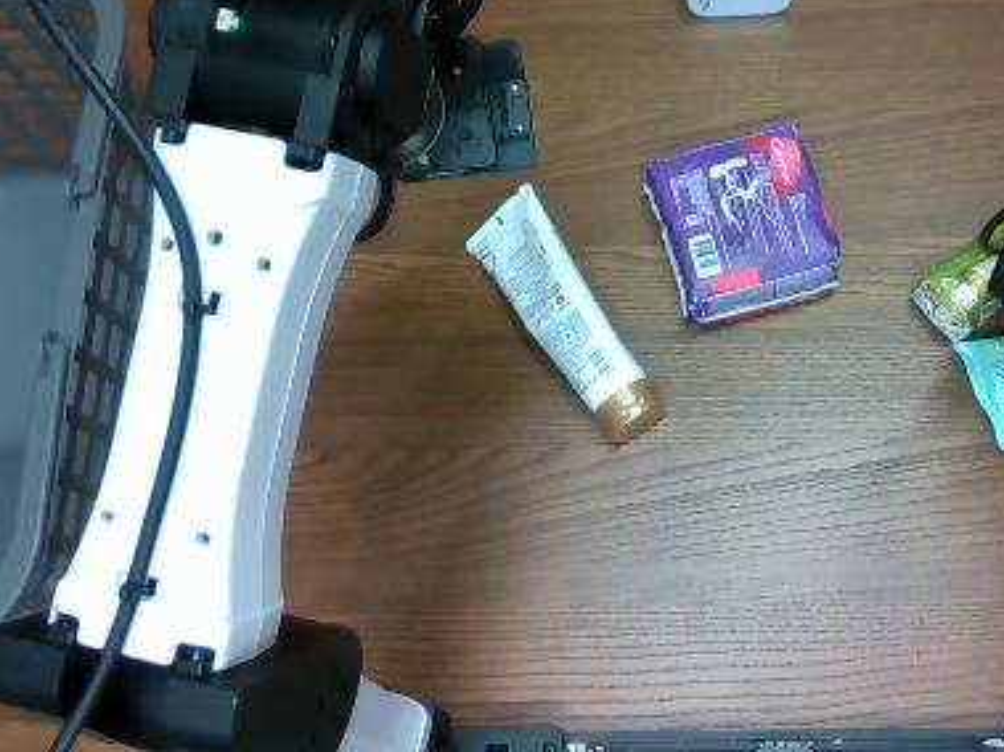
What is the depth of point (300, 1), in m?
0.407
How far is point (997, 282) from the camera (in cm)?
77.2
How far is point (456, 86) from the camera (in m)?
0.592
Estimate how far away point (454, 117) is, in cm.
59.1
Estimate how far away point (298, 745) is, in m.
0.444
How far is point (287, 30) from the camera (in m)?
0.404
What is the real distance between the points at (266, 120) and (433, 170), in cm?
18.8
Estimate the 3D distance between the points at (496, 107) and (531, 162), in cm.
3.3
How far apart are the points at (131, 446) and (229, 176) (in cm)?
9.5
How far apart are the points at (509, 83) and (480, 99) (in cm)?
2.7
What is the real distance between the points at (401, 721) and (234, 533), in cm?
29.6
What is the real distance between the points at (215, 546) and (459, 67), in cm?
27.6
